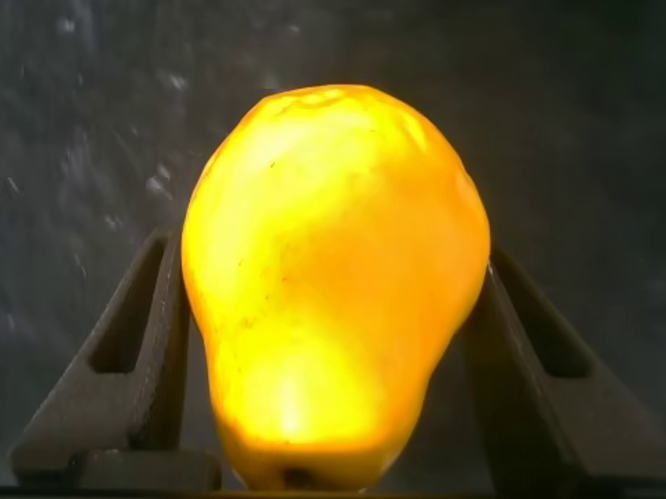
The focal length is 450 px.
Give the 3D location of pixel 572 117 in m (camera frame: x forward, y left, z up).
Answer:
(0.161, -0.080, 0.045)

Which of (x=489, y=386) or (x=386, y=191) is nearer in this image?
(x=386, y=191)

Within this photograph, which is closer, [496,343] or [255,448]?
[255,448]

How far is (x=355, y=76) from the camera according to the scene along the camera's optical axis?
149 mm

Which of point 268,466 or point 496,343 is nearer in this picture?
point 268,466

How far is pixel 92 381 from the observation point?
0.072 metres

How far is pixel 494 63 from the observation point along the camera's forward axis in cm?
15.1

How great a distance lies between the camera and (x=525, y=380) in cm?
8.4

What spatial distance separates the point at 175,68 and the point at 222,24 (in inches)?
0.82

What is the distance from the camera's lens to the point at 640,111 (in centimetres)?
16.2

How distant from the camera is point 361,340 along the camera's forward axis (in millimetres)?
69

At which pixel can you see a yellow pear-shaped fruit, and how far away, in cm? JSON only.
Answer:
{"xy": [335, 277], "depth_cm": 7.0}

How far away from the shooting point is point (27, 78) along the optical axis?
13.9 centimetres

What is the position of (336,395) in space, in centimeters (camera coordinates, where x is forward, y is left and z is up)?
(6.5, 0.0, -2.1)

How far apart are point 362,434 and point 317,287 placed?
0.073 ft

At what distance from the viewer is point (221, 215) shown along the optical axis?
0.078 m

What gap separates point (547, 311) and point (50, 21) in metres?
0.161
